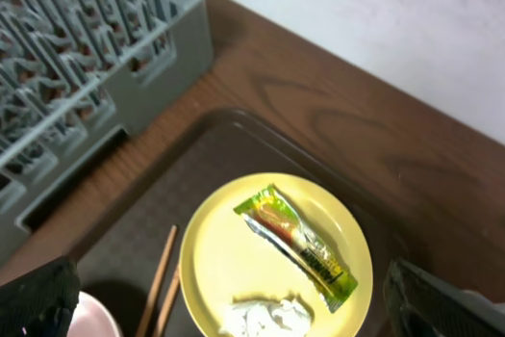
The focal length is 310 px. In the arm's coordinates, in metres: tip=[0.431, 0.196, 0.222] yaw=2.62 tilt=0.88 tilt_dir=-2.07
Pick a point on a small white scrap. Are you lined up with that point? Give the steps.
Small white scrap: pixel (260, 322)
Going straight down, the gripper lands at: (235, 310)
Gap right in the picture ≈ 0.022 m
Gap up in the picture ≈ -0.009 m
Picture right, in the arm's axes = (cos(yaw), sin(yaw)) = (cos(2.62), sin(2.62)) = (-0.867, 0.498)
Picture up, in the arm's axes = (-sin(yaw), cos(yaw)) = (-0.498, -0.867)
Move = gap right · picture right + gap up · picture up = 0.022 · (-0.867, 0.498) + (-0.009) · (-0.498, -0.867) = (-0.015, 0.019) m
Target = tip + move = (0.431, 0.196) + (-0.015, 0.019) = (0.416, 0.215) m
Distance to move = √((-0.015)² + 0.019²) = 0.024 m
Lined up (within 0.02 m)? 0.024 ≥ 0.02, so no
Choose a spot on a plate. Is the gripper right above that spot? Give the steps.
Plate: pixel (234, 268)
Going straight down, the gripper lands at: (235, 310)
Gap right in the picture ≈ -0.001 m
Gap up in the picture ≈ 0.041 m
Picture right, in the arm's axes = (cos(yaw), sin(yaw)) = (cos(2.62), sin(2.62)) = (-0.867, 0.498)
Picture up, in the arm's axes = (-sin(yaw), cos(yaw)) = (-0.498, -0.867)
Move = gap right · picture right + gap up · picture up = -0.001 · (-0.867, 0.498) + 0.041 · (-0.498, -0.867) = (-0.020, -0.036) m
Target = tip + move = (0.431, 0.196) + (-0.020, -0.036) = (0.411, 0.160) m
Distance to move = √((-0.020)² + (-0.036)²) = 0.041 m
Lined up (within 0.02 m)? 0.041 ≥ 0.02, so no
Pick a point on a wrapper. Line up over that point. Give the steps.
Wrapper: pixel (272, 218)
Going straight down, the gripper lands at: (235, 310)
Gap right in the picture ≈ 0.039 m
Gap up in the picture ≈ 0.089 m
Picture right, in the arm's axes = (cos(yaw), sin(yaw)) = (cos(2.62), sin(2.62)) = (-0.867, 0.498)
Picture up, in the arm's axes = (-sin(yaw), cos(yaw)) = (-0.498, -0.867)
Move = gap right · picture right + gap up · picture up = 0.039 · (-0.867, 0.498) + 0.089 · (-0.498, -0.867) = (-0.078, -0.058) m
Target = tip + move = (0.431, 0.196) + (-0.078, -0.058) = (0.353, 0.138) m
Distance to move = √((-0.078)² + (-0.058)²) = 0.097 m
Lined up before moving (within 0.02 m)? 0.097 ≥ 0.02, so no
